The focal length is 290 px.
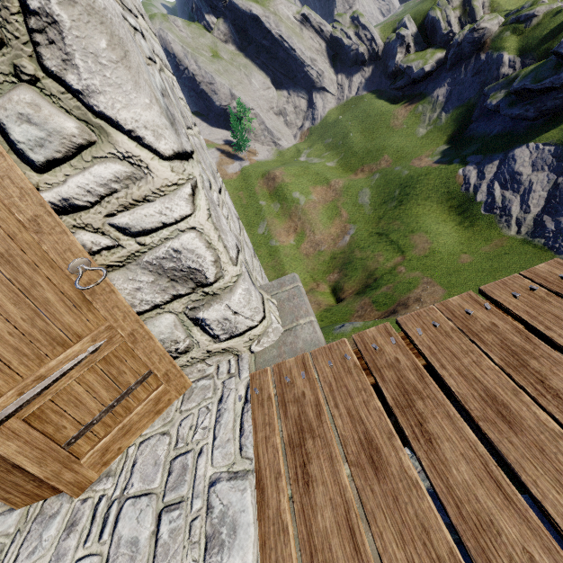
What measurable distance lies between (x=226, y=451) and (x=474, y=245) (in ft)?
138

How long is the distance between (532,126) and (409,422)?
51504mm

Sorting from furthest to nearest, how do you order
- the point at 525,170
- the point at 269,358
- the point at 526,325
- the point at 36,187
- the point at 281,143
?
the point at 281,143
the point at 525,170
the point at 269,358
the point at 526,325
the point at 36,187

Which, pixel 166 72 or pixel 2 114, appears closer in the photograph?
pixel 2 114

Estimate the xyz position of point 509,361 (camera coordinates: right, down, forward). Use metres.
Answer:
(1.10, 0.39, 1.38)

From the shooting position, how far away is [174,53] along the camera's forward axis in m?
68.2

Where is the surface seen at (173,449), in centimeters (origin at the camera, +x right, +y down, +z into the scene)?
(-62, 96, 164)

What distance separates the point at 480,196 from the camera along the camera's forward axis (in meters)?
38.3

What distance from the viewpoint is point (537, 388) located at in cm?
125

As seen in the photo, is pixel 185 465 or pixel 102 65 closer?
pixel 102 65

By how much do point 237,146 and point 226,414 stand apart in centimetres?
6867

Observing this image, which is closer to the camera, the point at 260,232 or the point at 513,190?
the point at 513,190

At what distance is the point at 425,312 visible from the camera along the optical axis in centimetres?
181

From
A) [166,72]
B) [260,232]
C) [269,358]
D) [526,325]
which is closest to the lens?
[526,325]

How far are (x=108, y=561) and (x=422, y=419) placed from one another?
155 cm

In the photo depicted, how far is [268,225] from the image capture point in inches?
2070

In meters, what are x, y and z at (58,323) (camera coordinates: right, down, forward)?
(-1.13, 0.21, 1.45)

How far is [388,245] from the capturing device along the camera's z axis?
41265mm

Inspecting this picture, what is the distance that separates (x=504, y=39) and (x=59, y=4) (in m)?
67.9

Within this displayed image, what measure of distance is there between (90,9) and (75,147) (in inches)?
20.9

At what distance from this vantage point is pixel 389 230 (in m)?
42.9

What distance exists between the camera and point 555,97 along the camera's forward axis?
34572mm

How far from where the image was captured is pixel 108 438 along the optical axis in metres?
1.67
